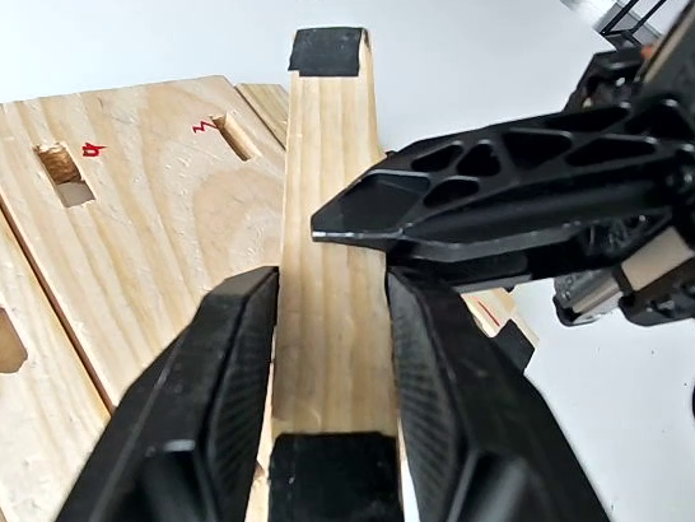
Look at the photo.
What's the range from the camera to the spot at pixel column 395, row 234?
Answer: Approx. 0.101 metres.
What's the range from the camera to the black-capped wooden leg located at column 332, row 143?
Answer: Approx. 0.122 metres.
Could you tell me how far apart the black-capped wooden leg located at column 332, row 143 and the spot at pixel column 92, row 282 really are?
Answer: Approx. 0.115 metres.
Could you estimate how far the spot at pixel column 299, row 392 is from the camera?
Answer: Approx. 0.087 metres.
